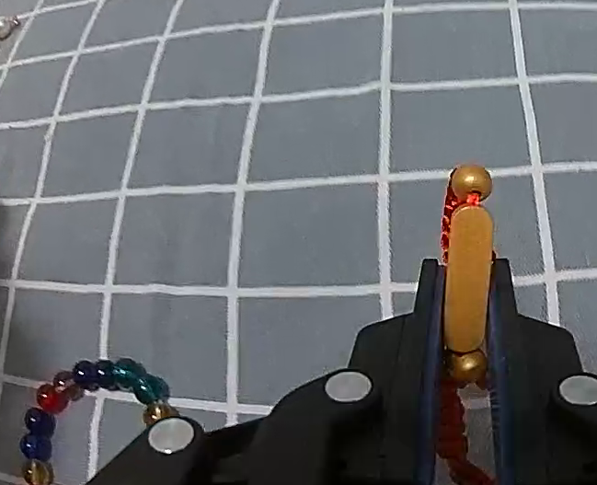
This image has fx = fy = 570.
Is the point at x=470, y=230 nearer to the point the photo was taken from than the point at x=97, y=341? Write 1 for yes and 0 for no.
1
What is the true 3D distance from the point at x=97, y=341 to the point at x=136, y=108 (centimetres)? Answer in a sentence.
Taking depth into account, the point at x=97, y=341 and the point at x=136, y=108 are 9.4 cm apart.
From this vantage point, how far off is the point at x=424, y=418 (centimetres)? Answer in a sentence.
In this image, the depth of the point at x=424, y=418 is roughly 7.6 cm.
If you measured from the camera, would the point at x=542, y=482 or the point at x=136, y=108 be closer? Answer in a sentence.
Out of the point at x=542, y=482 and the point at x=136, y=108, closest to the camera is the point at x=542, y=482.
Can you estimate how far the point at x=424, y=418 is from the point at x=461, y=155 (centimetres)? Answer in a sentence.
The straight-line distance between the point at x=461, y=155 and the point at x=424, y=418 is 12.1 cm.
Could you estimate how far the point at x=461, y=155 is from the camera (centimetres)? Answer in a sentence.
The camera is separated from the point at x=461, y=155 by 17.8 cm.
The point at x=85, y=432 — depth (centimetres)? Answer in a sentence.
Relative to the camera, the point at x=85, y=432 sits at a depth of 17.7 cm.
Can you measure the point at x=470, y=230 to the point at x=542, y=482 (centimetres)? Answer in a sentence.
The segment joining the point at x=470, y=230 and the point at x=542, y=482 has a length of 5.1 cm.
